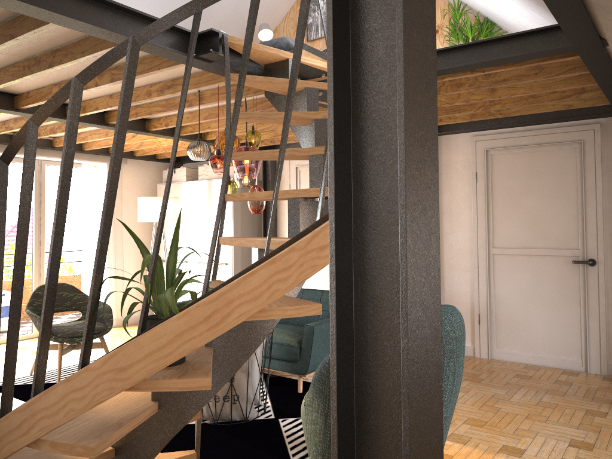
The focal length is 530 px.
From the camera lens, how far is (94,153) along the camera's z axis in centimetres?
694

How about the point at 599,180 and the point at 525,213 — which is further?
the point at 525,213

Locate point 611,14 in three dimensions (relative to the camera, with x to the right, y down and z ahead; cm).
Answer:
(132, -83, 229)

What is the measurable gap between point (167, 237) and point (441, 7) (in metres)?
4.68

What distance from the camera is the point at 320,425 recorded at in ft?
8.77

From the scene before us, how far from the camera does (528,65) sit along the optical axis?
3.31 meters

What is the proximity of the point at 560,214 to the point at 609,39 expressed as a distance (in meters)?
2.66

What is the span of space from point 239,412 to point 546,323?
10.3 ft

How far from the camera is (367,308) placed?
885 mm

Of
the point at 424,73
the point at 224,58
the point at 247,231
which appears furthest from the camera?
the point at 247,231

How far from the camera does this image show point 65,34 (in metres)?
3.03

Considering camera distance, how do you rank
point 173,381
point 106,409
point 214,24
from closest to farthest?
1. point 173,381
2. point 106,409
3. point 214,24

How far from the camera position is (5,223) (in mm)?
2125

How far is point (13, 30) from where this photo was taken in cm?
275

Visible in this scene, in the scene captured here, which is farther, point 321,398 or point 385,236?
point 321,398

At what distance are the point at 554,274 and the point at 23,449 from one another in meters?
4.59

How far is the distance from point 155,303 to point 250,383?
78.8 inches

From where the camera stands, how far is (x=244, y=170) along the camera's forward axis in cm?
402

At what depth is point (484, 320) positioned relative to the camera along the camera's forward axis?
5.46 metres

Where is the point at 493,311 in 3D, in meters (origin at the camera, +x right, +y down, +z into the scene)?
(1.92, 1.07, 5.41)

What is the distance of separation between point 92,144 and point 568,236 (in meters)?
5.58

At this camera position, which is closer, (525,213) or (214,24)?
(525,213)

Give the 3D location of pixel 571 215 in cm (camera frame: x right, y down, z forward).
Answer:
(251, 8, 502)
